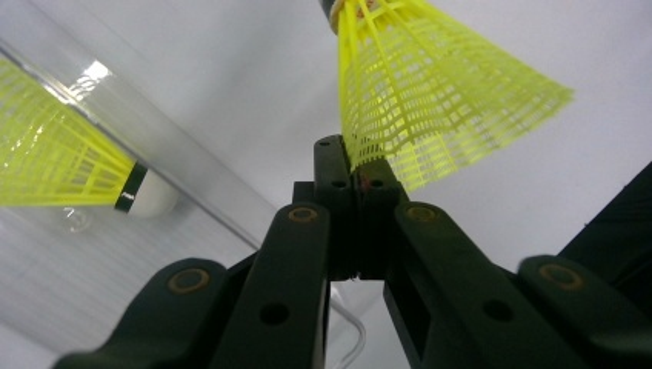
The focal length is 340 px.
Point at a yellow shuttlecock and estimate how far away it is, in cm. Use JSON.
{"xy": [66, 168], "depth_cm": 13.6}
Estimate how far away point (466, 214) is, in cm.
21.7
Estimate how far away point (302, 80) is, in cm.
18.3
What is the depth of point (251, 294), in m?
0.056
